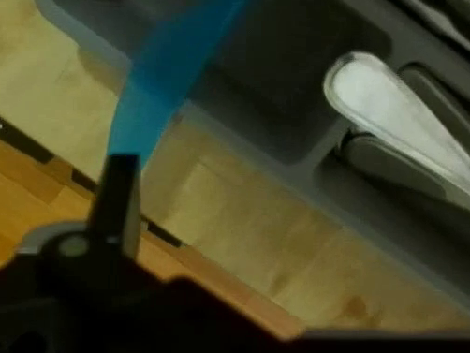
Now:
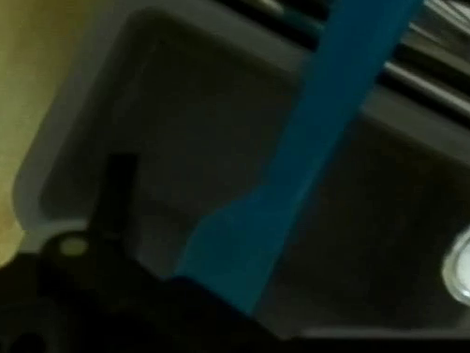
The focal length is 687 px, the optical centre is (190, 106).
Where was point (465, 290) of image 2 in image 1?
[339, 101]
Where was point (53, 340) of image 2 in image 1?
on the gripper
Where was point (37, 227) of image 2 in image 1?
[46, 5]
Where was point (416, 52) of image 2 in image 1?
out of view
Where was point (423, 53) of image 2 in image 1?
out of view
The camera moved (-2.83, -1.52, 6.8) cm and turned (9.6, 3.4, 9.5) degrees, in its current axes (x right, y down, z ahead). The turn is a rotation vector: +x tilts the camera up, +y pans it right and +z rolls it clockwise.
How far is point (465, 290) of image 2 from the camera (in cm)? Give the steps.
In image 1: (339, 101)
Lens distortion: small
Corrected for the turn = (339, 101) rotated by (-9.6, -3.4, -9.5) degrees = (305, 195)
Disparity in x = 305 - 465 = -160 px
Pixels from centre = 305 - 190 = 115 px
Depth = (focal length · move right - pixels from centre · move ahead) / disparity = (687 · (-2.83) - 115 · 6.8) / (-160) = (-1944.21 - 782) / (-160) = -2726.21 / (-160) = 17.0 cm
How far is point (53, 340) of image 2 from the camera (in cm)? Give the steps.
In image 1: it moves with the camera, so can't triangulate
Estimated depth ≈ 11.5 cm
